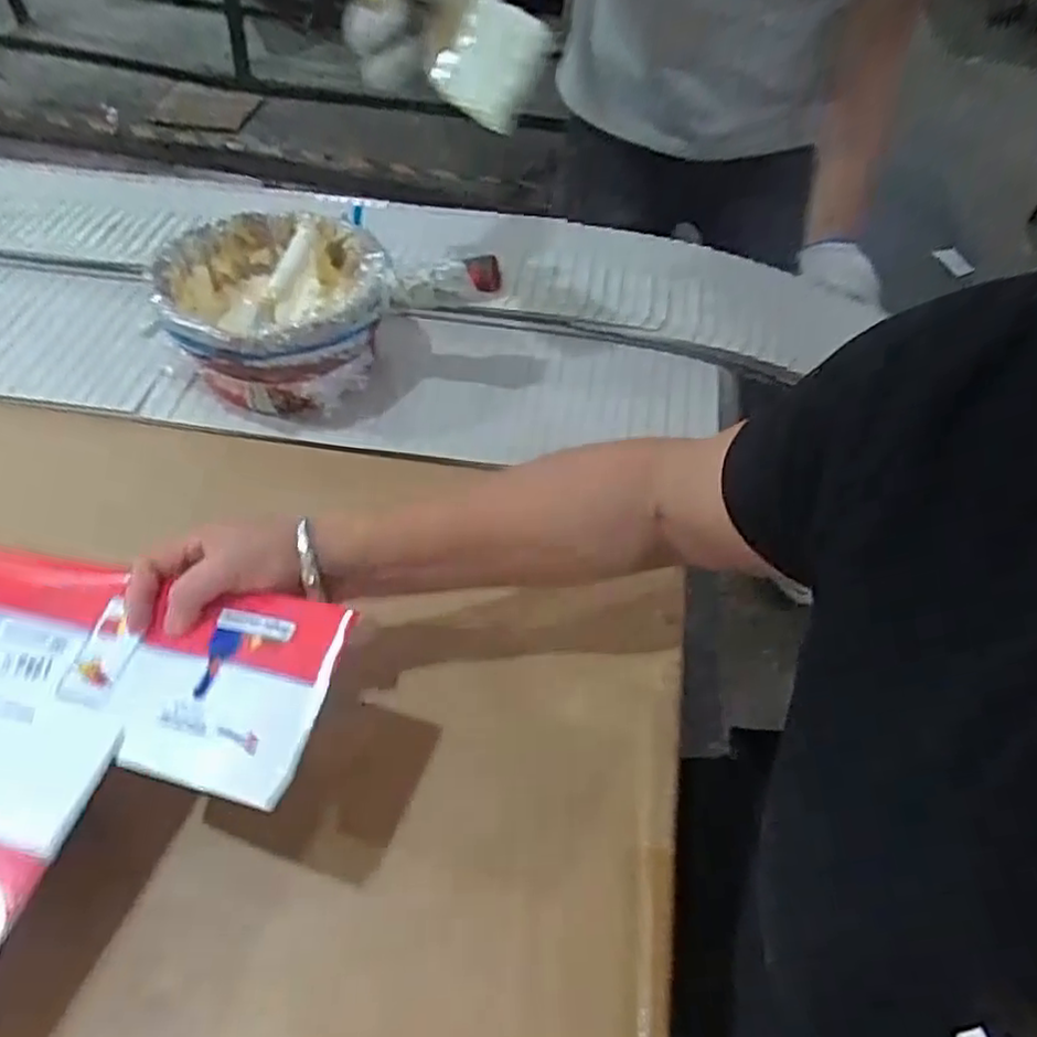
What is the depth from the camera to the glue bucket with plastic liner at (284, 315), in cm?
69.1
